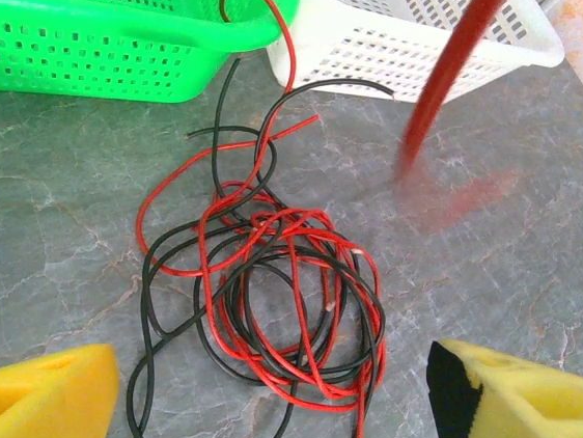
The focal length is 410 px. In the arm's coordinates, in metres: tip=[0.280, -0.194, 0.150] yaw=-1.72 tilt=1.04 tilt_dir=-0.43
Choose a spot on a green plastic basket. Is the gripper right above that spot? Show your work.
Green plastic basket: at (109, 29)
Going straight down, the gripper lands at: (158, 407)
Gap right in the image ≈ -0.058 m
Gap up in the image ≈ 0.144 m
Image right, in the arm's axes = (cos(yaw), sin(yaw)) = (cos(-1.72), sin(-1.72)) = (-0.149, -0.989)
Image up, in the arm's axes = (-sin(yaw), cos(yaw)) = (0.989, -0.149)
Move = gap right · image right + gap up · image up = -0.058 · (-0.149, -0.989) + 0.144 · (0.989, -0.149) = (0.151, 0.036) m
New position = tip + move = (0.280, -0.194) + (0.151, 0.036) = (0.431, -0.158) m
Distance to move = √(0.151² + 0.036²) = 0.155 m
Lined up (within 0.02 m)? 0.155 ≥ 0.02, so no
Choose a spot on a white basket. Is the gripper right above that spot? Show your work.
White basket: at (377, 21)
Going straight down, the gripper lands at: (158, 407)
Gap right in the image ≈ 0.084 m
Gap up in the image ≈ 0.208 m
Image right, in the arm's axes = (cos(yaw), sin(yaw)) = (cos(-1.72), sin(-1.72)) = (-0.149, -0.989)
Image up, in the arm's axes = (-sin(yaw), cos(yaw)) = (0.989, -0.149)
Move = gap right · image right + gap up · image up = 0.084 · (-0.149, -0.989) + 0.208 · (0.989, -0.149) = (0.193, -0.114) m
New position = tip + move = (0.280, -0.194) + (0.193, -0.114) = (0.473, -0.308) m
Distance to move = √(0.193² + (-0.114)²) = 0.224 m
Lined up (within 0.02 m)? 0.224 ≥ 0.02, so no
